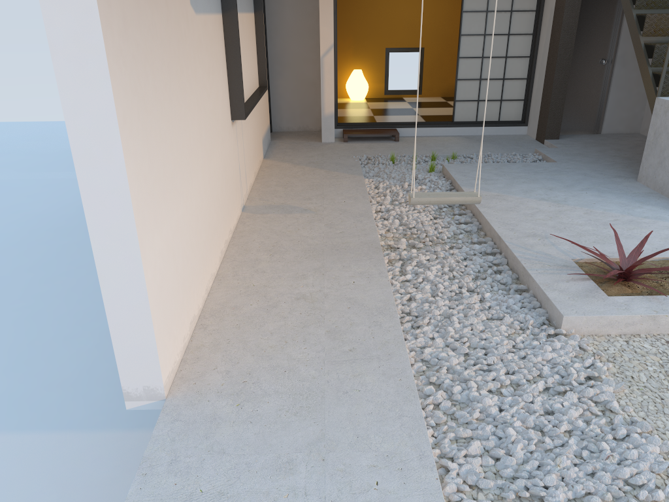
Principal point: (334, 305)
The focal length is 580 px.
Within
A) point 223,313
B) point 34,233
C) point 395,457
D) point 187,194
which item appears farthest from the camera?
point 34,233

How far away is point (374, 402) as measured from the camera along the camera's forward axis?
243 cm

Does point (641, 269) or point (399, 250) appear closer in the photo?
point (641, 269)

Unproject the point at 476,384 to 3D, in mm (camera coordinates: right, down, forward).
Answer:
(636, 351, 2584)

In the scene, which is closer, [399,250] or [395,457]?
[395,457]

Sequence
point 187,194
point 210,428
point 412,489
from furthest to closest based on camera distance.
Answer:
point 187,194, point 210,428, point 412,489

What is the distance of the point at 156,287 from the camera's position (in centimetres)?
236

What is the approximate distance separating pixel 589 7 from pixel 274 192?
4.55 meters

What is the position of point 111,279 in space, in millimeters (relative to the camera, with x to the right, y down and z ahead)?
(-854, -100, 2208)

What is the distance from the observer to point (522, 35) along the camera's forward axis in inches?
284

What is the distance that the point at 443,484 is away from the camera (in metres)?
2.06

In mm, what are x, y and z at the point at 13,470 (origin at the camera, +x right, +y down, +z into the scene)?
(-1713, 878, 3077)

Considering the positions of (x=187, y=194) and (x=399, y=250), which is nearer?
(x=187, y=194)

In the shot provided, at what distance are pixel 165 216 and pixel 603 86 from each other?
6.61m

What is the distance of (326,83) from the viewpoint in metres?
6.99

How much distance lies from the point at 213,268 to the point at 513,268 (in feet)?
6.30

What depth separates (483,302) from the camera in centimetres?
336

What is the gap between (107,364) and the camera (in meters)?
4.00

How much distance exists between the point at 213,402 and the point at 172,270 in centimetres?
63

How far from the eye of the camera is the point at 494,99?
755cm

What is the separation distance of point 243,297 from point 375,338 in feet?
2.89

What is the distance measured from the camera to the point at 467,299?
130 inches

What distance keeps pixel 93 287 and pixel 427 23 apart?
288 inches
